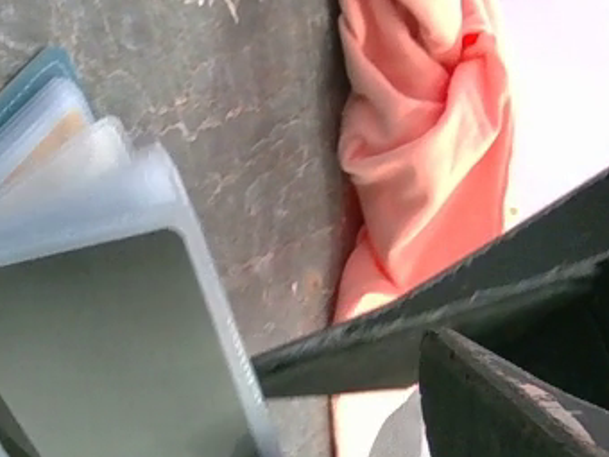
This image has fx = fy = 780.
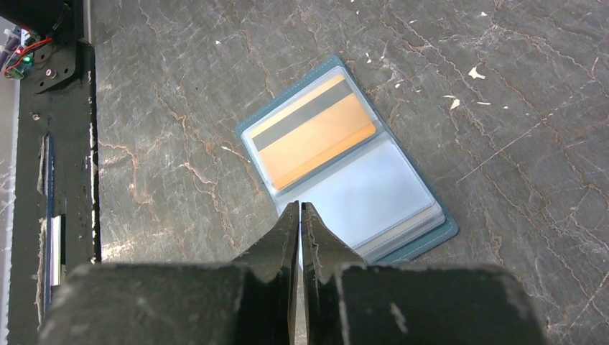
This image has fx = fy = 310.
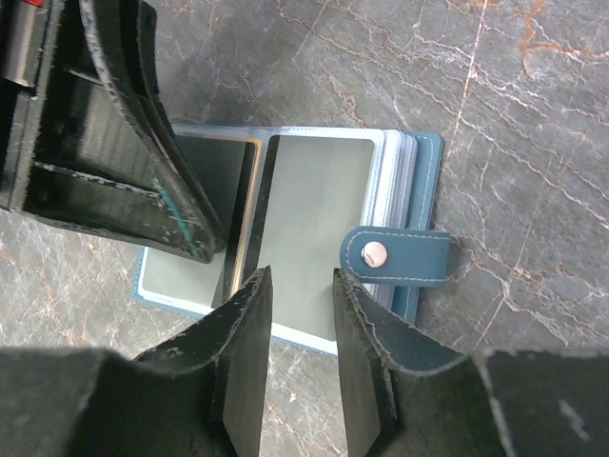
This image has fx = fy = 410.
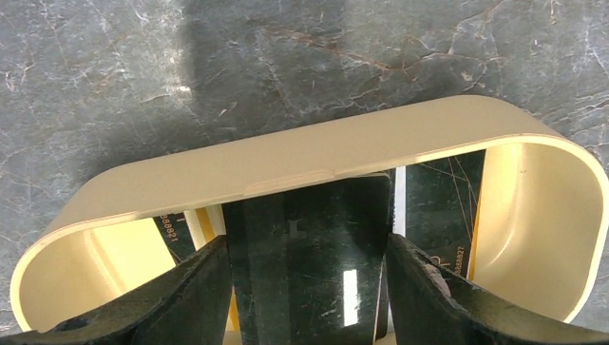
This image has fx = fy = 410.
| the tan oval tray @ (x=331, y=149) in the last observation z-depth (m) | 0.123 |
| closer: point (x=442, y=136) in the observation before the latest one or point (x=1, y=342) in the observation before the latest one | point (x=442, y=136) in the observation before the latest one |
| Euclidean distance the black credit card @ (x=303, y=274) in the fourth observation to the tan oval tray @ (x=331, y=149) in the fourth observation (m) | 0.051 |
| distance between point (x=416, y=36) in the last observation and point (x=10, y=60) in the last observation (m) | 0.130 |
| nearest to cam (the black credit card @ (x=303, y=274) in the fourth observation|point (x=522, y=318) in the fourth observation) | point (x=522, y=318) in the fourth observation |
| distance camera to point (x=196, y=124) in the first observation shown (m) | 0.260 |
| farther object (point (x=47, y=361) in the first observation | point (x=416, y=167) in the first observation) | point (x=416, y=167) in the first observation |
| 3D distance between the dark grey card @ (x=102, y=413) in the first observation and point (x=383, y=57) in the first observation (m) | 0.260 |
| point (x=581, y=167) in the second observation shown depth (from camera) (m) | 0.181 |
